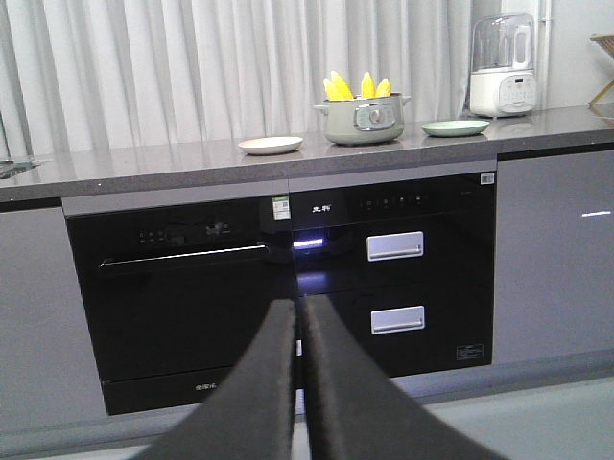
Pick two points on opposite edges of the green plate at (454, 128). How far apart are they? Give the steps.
Actual size ≈ 17.9 cm
Endpoints: (423, 130), (487, 126)
Size in pixels = √((487 − 423)² + (130 − 126)²) = 64 px
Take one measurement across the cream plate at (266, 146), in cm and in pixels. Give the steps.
Actual size ≈ 17.8 cm
Endpoints: (240, 149), (301, 143)
Size in pixels = √((301 − 240)² + (149 − 143)²) = 61 px
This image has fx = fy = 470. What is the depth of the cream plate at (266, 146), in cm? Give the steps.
Depth = focal length × actual size / size in pixels = 470 × 17.8 / 61 = 137.1 cm
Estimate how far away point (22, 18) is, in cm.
168.2
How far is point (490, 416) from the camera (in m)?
1.427
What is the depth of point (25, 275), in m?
1.293
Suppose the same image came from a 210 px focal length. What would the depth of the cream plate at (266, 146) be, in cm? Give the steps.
Depth = focal length × actual size / size in pixels = 210 × 17.8 / 61 = 61.3 cm
